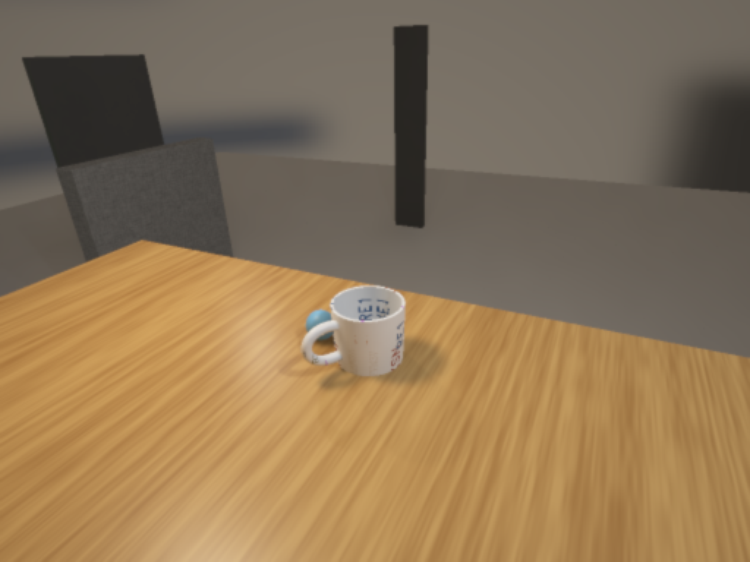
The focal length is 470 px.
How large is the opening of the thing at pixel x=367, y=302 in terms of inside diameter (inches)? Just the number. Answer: 2.6
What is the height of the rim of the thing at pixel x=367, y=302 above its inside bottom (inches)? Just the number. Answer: 2.1
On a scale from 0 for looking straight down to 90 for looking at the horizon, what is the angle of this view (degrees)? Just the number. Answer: 64
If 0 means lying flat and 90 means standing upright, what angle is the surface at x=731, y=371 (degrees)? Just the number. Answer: 0
